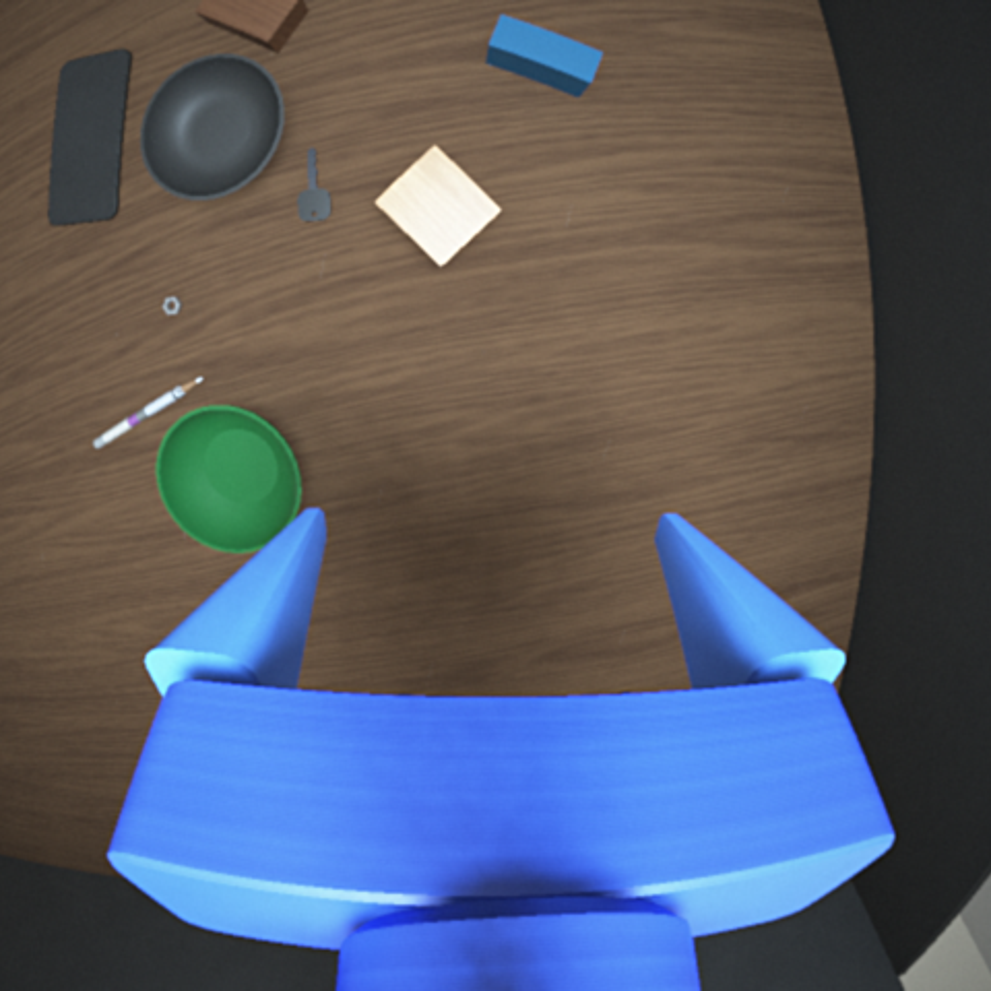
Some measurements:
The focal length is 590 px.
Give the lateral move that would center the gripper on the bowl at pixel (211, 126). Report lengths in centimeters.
19.4 to the left

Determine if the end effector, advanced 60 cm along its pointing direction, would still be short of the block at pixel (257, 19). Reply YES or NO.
NO.

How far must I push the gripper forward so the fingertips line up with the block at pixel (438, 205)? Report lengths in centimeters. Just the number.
27.8

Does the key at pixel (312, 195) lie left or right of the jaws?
left

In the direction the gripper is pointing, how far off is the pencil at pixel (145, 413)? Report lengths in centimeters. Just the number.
27.7

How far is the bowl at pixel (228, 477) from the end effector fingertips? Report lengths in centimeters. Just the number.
37.2

